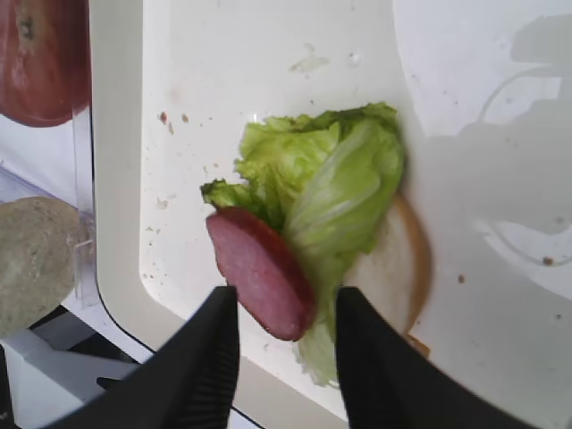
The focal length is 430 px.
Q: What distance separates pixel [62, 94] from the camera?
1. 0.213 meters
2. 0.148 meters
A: 1
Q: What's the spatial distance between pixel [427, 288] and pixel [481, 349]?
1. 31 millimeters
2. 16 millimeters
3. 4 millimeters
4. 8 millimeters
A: 1
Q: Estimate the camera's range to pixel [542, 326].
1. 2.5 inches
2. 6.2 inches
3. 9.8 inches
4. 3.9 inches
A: 2
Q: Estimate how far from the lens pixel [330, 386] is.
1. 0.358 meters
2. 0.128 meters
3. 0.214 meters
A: 3
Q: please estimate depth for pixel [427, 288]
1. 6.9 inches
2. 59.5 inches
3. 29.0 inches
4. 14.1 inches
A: 1
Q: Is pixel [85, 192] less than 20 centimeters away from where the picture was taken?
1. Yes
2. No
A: 2
